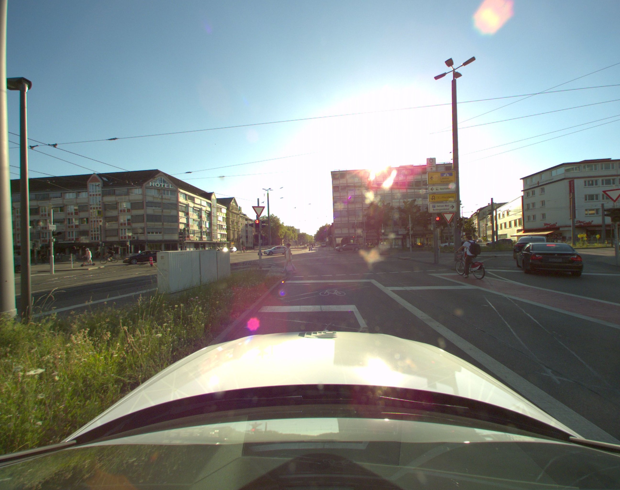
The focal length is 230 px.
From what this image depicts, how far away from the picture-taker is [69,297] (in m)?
7.54

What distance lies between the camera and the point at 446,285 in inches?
319

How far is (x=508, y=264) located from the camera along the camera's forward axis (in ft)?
45.5

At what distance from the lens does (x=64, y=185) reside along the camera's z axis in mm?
57225

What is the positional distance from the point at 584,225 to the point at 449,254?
43.2 m

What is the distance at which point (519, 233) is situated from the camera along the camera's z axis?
55.6m

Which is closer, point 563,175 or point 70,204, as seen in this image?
point 563,175

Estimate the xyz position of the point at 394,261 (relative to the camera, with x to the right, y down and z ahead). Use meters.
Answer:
(6.16, 1.34, 17.94)

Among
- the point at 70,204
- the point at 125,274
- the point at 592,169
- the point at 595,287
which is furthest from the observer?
the point at 70,204

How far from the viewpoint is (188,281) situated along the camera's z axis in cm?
662

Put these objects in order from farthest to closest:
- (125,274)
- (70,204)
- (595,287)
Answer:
(70,204)
(125,274)
(595,287)

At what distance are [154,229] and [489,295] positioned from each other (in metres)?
62.9

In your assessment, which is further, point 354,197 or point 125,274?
point 354,197

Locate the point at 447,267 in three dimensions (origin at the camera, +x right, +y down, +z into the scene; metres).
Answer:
(7.61, 1.33, 13.26)

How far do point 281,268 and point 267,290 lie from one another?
24.5 ft

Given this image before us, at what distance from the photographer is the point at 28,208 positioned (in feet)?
182

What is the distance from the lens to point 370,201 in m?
57.3

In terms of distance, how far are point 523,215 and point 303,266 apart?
218 feet

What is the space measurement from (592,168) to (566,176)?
5326mm

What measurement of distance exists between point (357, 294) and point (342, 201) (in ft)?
173

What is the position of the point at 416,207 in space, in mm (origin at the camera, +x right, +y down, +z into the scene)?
(22585, -7862, 51381)

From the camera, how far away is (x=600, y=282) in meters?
8.16

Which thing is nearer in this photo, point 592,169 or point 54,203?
point 592,169
